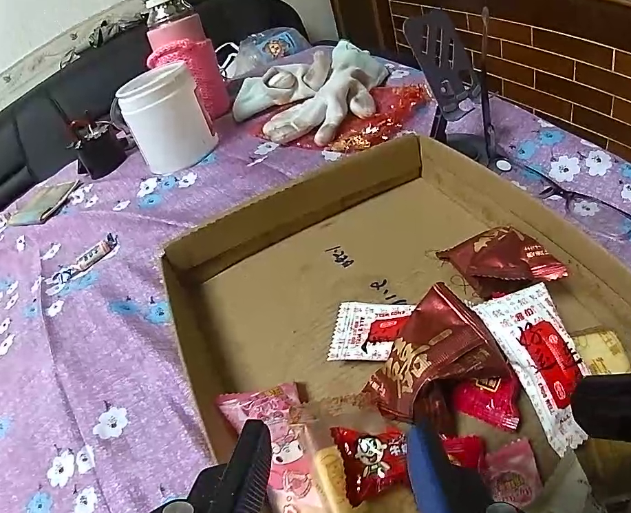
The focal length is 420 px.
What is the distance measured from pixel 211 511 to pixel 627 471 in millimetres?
166

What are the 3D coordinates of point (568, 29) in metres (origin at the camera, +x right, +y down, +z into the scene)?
(0.503, -0.495, 0.671)

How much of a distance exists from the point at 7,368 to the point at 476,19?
3.654 ft

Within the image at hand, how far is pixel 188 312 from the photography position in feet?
0.82

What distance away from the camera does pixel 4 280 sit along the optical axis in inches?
15.89

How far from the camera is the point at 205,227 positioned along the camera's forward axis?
0.27 m

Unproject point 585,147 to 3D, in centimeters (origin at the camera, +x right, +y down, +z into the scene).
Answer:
(21.4, -9.7, 28.4)

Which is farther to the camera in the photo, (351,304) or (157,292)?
(157,292)

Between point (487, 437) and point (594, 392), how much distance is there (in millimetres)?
79

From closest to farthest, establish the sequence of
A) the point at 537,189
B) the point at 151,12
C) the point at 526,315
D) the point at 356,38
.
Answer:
the point at 526,315 < the point at 537,189 < the point at 151,12 < the point at 356,38

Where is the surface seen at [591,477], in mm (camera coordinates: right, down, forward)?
(115, 88, 130)

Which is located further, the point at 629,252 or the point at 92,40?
the point at 92,40

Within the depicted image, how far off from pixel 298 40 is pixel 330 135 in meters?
0.91

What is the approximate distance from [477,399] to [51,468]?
256mm

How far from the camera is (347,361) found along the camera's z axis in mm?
214

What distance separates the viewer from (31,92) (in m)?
1.20

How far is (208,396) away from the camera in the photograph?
0.19m

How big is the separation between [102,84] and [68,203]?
101.8 centimetres

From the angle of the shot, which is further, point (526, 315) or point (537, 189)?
point (537, 189)

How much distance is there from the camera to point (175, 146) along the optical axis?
421 mm

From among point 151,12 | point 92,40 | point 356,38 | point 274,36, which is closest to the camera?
point 151,12

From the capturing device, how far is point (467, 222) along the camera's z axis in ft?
0.90

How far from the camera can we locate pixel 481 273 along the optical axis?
20.0 centimetres
